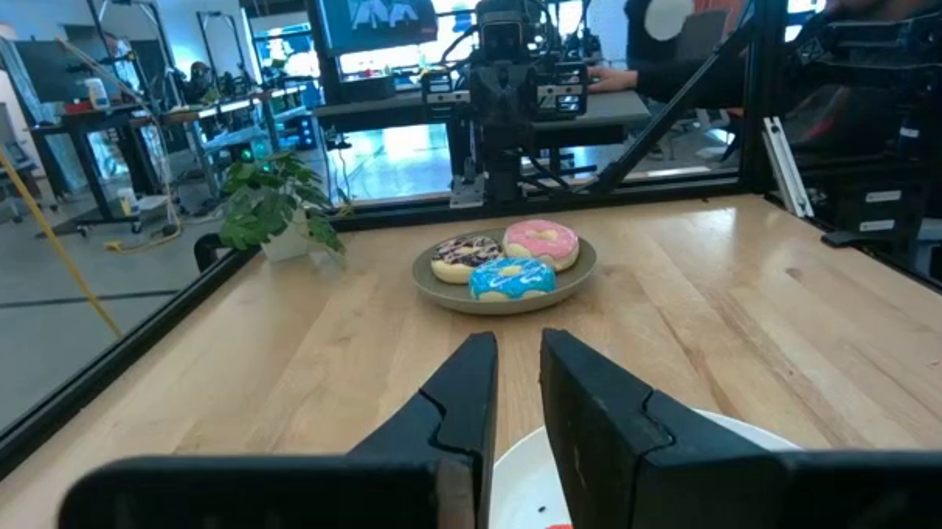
1. what in-plane offset gets the end effector aligned with the white plate seen at (526, 490) in the wrist cam view
right 2.2 centimeters, then down 15.8 centimeters
2. Is the gripper going to be short of the grey plate seen at (450, 295) even after moving 70 centimeters in the direction it points? (yes/no)
no
3. How far in the gripper's pointing direction does the pink-white sprinkled donut seen at (540, 239) lie beyond the fingertips?
39.1 centimeters
4. Need to know: does aligning with the grey plate seen at (450, 295) require a leftward move of the jaws? (yes/no)
yes
5. Tell me how much farther the gripper must advance to line up with the white plate seen at (526, 490).
11.5 centimeters
6. In the left-right direction, how far is the pink-white sprinkled donut seen at (540, 239) from the fingers?
right 6.4 centimeters
